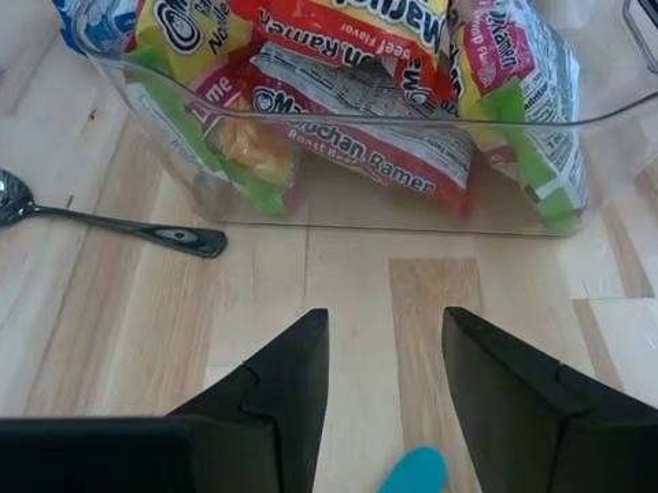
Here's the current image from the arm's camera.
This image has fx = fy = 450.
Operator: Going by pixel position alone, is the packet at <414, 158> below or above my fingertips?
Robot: above
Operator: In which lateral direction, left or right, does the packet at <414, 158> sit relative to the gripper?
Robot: right
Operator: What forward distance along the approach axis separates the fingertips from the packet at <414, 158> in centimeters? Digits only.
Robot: 12.7
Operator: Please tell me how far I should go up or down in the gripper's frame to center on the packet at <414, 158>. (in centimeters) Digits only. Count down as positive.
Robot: -2.3
